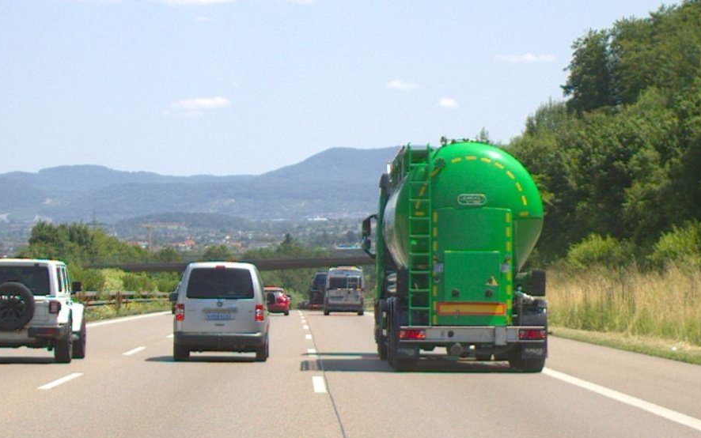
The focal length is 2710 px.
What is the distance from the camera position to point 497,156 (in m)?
44.1

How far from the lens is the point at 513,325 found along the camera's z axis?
43471mm

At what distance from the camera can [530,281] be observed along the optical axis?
43.7m

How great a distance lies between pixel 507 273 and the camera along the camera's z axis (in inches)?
1717

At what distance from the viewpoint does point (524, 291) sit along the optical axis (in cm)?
4359

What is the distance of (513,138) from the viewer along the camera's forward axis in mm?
44306

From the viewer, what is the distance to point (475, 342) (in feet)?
147

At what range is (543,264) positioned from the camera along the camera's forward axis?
142 ft

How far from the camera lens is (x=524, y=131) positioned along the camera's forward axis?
44.7 meters
